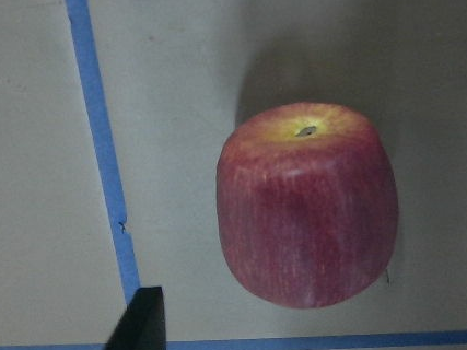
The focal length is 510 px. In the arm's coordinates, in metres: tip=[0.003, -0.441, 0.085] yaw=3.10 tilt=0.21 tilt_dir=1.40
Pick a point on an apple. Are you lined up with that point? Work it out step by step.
Apple: pixel (308, 194)
Where the gripper would land: (312, 250)
Gap right in the picture ≈ -0.001 m
Gap up in the picture ≈ 0.020 m
Picture right, in the arm's axes = (cos(yaw), sin(yaw)) = (cos(3.10), sin(3.10)) = (-0.999, 0.042)
Picture up, in the arm's axes = (-sin(yaw), cos(yaw)) = (-0.042, -0.999)
Move = gap right × picture right + gap up × picture up = -0.001 × (-0.999, 0.042) + 0.020 × (-0.042, -0.999) = (0.000, -0.020) m
Target = tip + move = (0.003, -0.441) + (0.000, -0.020) = (0.003, -0.461) m
Distance to move = √(0.000² + (-0.020)²) = 0.02000 m
Lined up (within 0.02 m)? 0.02000 ≥ 0.02, so no
